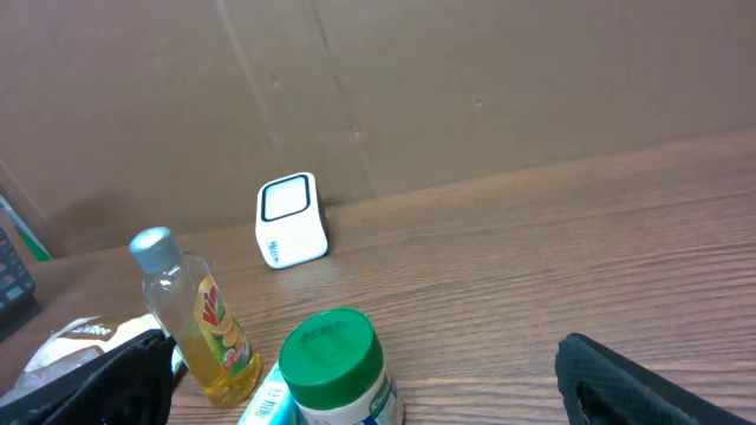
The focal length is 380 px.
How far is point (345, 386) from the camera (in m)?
0.23
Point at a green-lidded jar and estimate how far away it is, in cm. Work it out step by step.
Pixel: (332, 361)
Edges: (292, 394), (385, 358)
Apparent size = √((385 − 292)² + (394 − 358)²) = 100 px
Actual size ≈ 6.1 cm
Depth = focal length × actual size ÷ apparent size = 380 × 6.1 ÷ 100 = 23.2 cm
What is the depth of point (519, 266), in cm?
39.4
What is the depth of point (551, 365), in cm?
28.4
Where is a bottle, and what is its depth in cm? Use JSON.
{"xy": [187, 306], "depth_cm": 30.1}
